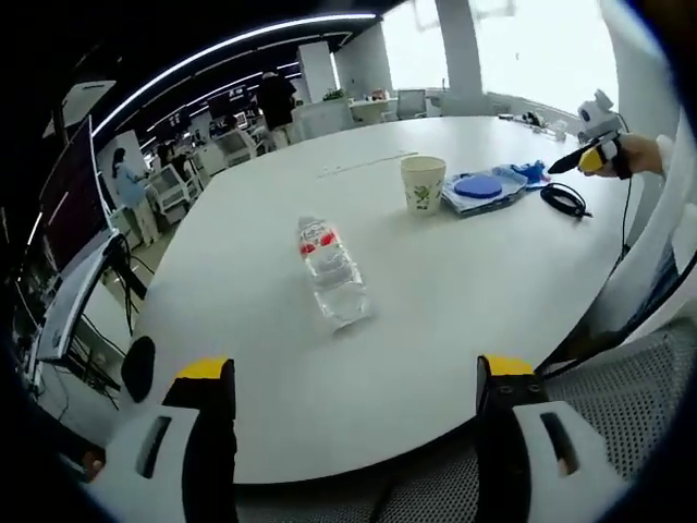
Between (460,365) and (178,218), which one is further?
(178,218)

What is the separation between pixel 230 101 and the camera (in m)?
2.384

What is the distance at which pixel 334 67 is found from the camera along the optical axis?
437.8 cm

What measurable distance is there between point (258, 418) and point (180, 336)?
182 millimetres

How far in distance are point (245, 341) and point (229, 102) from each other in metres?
3.623

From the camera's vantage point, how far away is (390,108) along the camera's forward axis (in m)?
3.041

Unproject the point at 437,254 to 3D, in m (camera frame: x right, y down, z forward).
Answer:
(0.104, -0.006, 0.280)

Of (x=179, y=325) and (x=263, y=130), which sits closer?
(x=179, y=325)

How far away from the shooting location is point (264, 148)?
2643mm

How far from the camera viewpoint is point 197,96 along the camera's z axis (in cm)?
352.5

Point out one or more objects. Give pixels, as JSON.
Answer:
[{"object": "water bottle", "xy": [331, 272]}]

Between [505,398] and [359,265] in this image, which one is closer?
[505,398]

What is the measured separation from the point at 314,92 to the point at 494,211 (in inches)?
239.92

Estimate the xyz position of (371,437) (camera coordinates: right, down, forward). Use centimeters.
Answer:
(1.3, 14.1, 14.1)

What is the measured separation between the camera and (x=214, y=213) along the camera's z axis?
54.2 cm

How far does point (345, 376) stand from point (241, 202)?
53.3cm

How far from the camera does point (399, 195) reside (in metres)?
0.412

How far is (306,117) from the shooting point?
148.6 cm
